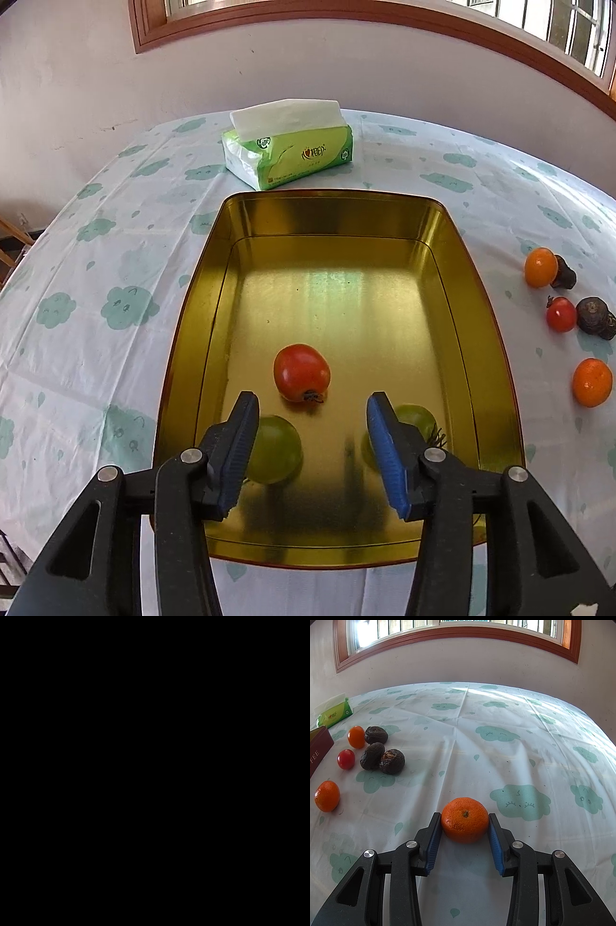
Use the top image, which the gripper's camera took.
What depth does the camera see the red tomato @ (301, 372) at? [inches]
The depth is 6.2 in.
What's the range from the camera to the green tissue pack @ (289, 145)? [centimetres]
The camera is 26.6 cm from the green tissue pack @ (289, 145).
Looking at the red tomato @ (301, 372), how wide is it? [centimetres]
Roughly 3.1 cm.
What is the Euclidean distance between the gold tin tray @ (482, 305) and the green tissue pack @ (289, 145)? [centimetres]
Estimated: 24.2 cm.
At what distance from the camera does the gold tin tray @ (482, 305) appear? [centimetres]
About 15.7 cm.
